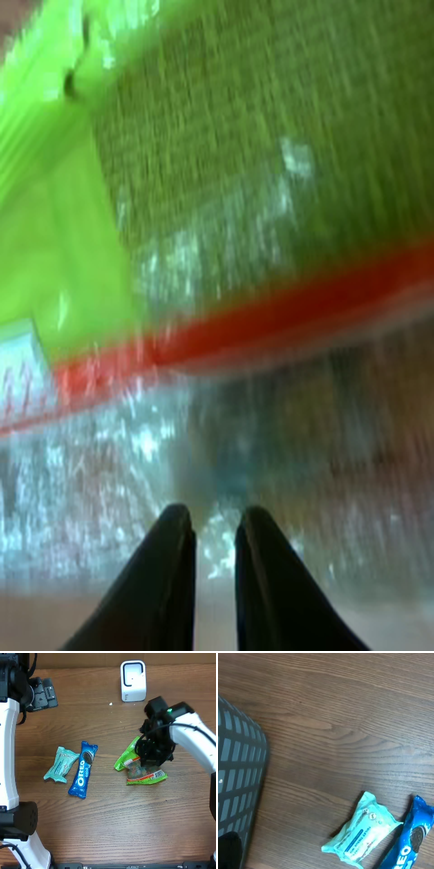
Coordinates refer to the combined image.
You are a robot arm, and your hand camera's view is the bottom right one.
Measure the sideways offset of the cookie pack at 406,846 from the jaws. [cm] Approximately 9.1 centimeters right.
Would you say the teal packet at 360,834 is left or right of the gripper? I'm going with right.
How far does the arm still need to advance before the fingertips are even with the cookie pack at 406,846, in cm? Around 18.5 centimeters forward.
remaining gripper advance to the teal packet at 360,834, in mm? It's 200 millimeters.
